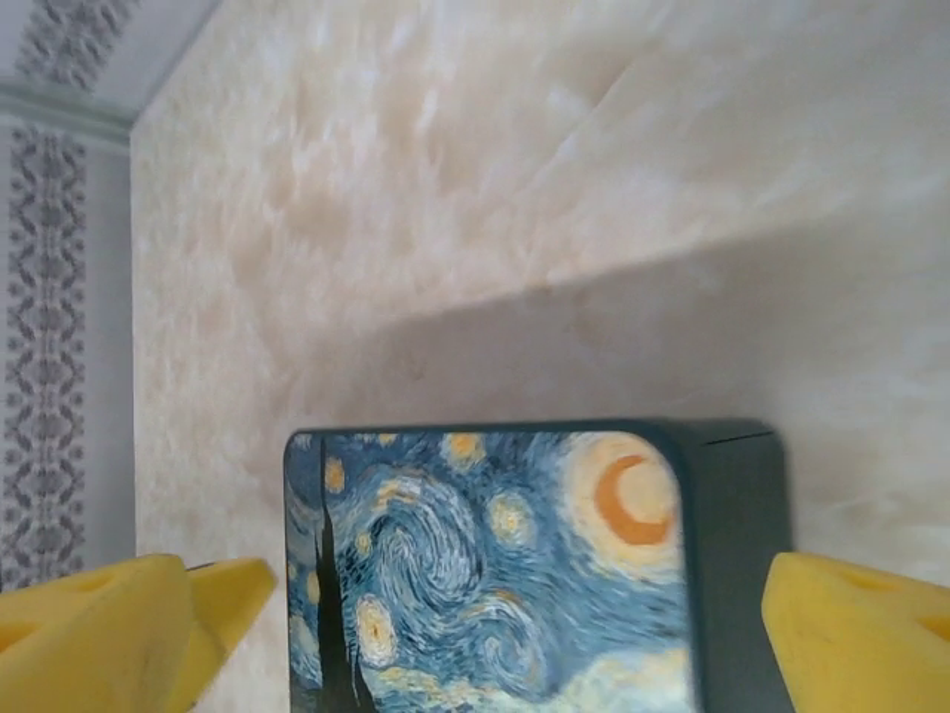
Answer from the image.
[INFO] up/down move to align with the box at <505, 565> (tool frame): 4.3 cm down
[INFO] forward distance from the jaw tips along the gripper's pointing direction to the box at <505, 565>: 4.7 cm
